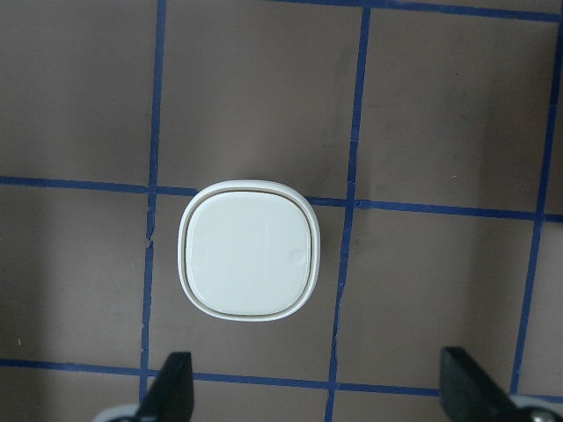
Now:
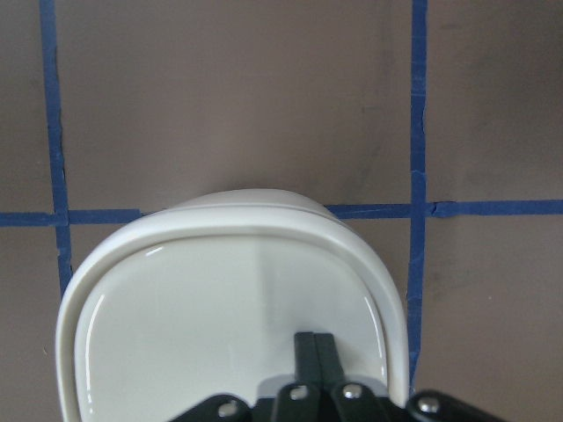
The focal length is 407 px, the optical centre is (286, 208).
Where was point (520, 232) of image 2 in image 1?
[405, 220]
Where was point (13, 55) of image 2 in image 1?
[137, 99]
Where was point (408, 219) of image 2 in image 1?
[344, 208]
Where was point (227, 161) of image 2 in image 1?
[247, 167]
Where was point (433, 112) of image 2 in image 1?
[361, 150]
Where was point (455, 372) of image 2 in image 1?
[364, 297]
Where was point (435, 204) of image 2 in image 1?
[359, 201]
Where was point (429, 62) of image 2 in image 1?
[361, 124]
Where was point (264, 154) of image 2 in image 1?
[268, 165]
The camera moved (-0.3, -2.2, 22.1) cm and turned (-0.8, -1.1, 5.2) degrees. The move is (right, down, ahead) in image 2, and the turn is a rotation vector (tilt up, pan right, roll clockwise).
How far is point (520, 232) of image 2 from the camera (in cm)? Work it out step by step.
In image 1: (405, 220)
Lens distortion: small
With the camera's turn undone = (405, 220) rotated by (0.8, 1.1, -5.2) degrees = (414, 203)
Shift in x = 414 - 520 = -106 px
Pixels from centre = 414 - 286 = 128 px
Depth = (focal length * move right - pixels from centre * move ahead) / shift = (407 * (-0.3) - 128 * 22.1) / (-106) = (-122.1 - 2828.8) / (-106) = -2950.9 / (-106) = 27.8 cm
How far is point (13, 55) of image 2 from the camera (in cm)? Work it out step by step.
In image 1: (137, 99)
Lens distortion: small
With the camera's turn undone = (137, 99) rotated by (0.8, 1.1, -5.2) degrees = (136, 107)
Shift in x = 136 - 13 = 123 px
Pixels from centre = 136 - 286 = -150 px
Depth = (focal length * move right - pixels from centre * move ahead) / shift = (407 * (-0.3) - (-150) * 22.1) / 123 = (-122.1 - (-3315)) / 123 = 3192.9 / 123 = 26.0 cm
